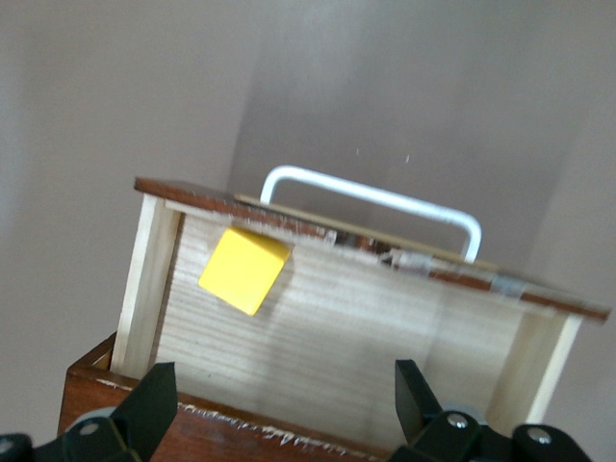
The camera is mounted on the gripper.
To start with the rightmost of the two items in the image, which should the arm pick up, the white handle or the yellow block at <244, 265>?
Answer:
the white handle
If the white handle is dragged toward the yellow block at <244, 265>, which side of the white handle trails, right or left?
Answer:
right
